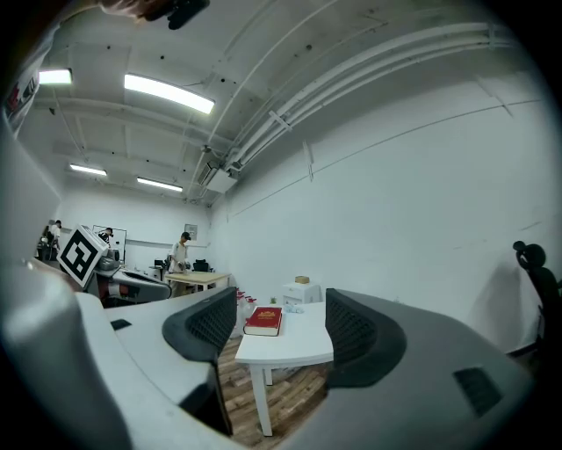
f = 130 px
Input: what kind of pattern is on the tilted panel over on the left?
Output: a blocky black and white marker pattern
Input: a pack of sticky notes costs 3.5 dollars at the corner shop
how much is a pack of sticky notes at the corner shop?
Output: 3.5 dollars
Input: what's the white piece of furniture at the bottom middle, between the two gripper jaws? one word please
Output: table
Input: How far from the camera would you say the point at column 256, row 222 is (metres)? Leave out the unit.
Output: 2.38
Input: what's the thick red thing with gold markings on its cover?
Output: it's a thick red book.
